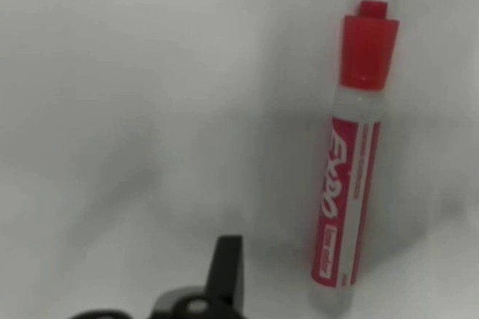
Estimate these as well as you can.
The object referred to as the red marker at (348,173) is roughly 115 mm long.
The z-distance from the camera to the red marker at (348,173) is 176 mm.
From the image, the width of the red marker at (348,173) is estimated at 16 mm.
